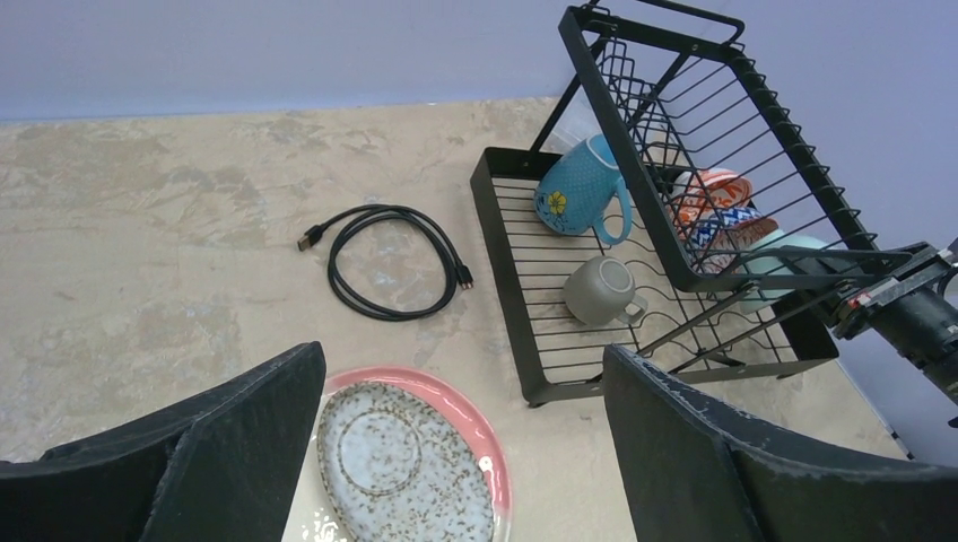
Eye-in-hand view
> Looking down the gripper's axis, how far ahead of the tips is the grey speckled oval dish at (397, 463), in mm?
about 67 mm
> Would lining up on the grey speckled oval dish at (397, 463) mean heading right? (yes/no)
no
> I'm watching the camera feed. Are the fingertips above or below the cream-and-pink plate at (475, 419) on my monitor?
above
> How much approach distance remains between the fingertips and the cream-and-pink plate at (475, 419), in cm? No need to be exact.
about 11 cm
